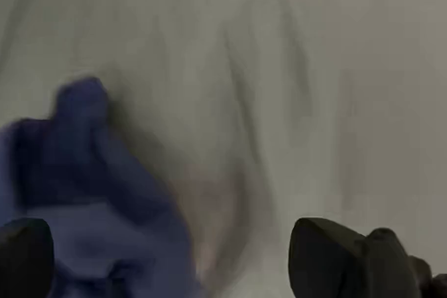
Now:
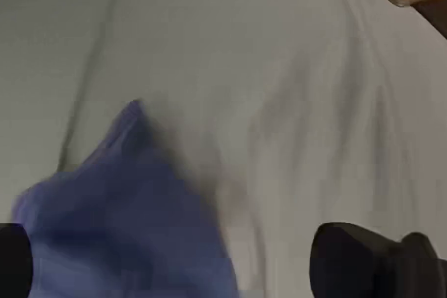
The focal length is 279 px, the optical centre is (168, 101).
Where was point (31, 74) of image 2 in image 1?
out of view
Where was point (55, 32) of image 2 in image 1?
out of view
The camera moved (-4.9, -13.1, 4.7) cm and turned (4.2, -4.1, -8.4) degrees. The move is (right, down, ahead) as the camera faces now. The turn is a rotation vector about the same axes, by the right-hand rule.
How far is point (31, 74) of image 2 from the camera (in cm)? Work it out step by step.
In image 1: out of view, so can't triangulate
Depth by eye ≈ 33.5 cm
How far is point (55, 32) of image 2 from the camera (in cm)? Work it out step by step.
In image 1: out of view, so can't triangulate
Depth by eye ≈ 37.8 cm
